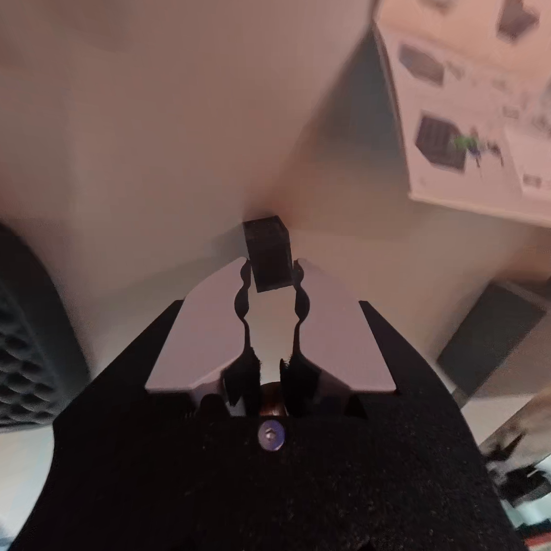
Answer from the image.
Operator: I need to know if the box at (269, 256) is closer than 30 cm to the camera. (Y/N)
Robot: Y
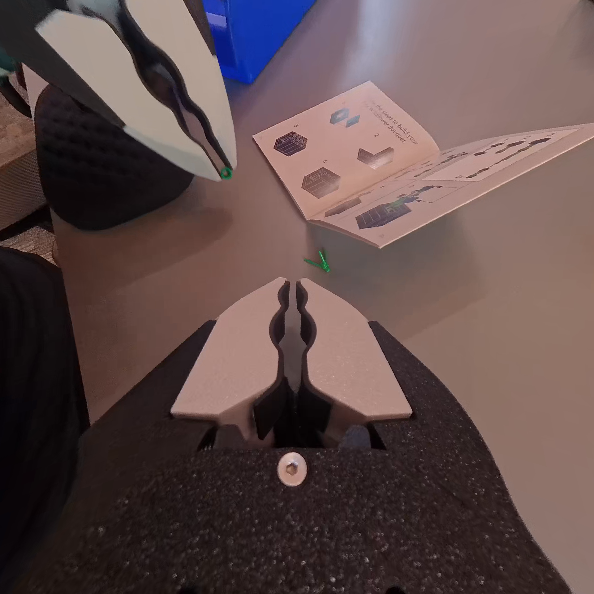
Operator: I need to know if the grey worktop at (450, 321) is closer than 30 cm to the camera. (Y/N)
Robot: Y
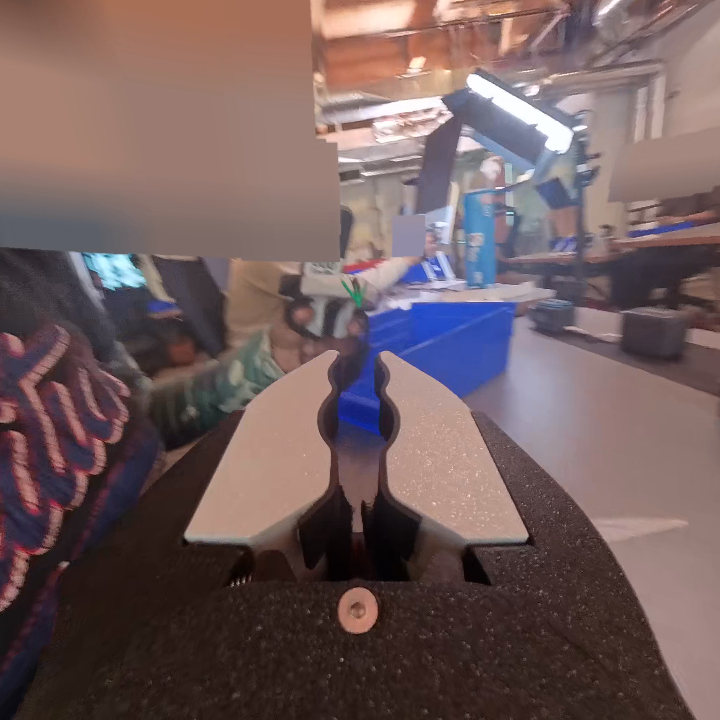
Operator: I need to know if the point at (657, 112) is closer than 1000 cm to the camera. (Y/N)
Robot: Y
